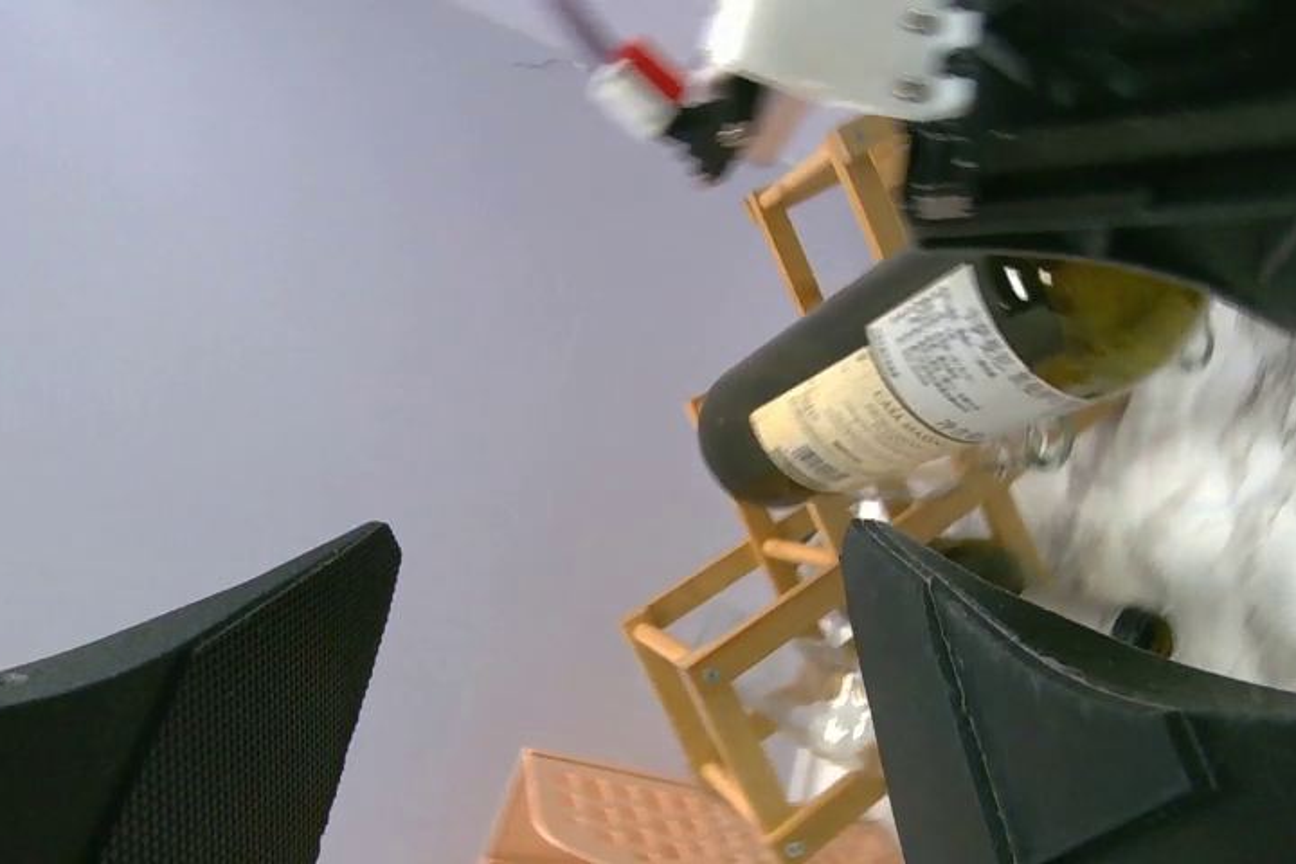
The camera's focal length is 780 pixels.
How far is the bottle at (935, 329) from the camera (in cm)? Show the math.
True span ≈ 6.6 cm
Opposite edges: (906, 252), (980, 443)
Span in pixels = √((980 - 906)² + (443 - 252)²) = 205 px
Depth = focal length · true span / span in pixels = 780 · 6.6 / 205 = 25.1 cm
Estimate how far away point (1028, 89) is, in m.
0.148
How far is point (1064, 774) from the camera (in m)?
0.073
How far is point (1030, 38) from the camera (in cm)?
14.8
